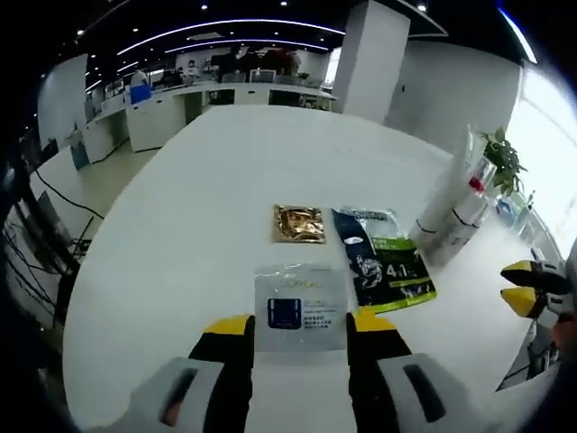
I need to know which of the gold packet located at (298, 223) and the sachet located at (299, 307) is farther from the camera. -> gold packet
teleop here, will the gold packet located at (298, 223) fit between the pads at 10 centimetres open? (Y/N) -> Y
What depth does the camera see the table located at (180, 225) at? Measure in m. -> 0.207
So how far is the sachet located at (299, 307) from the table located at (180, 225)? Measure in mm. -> 184
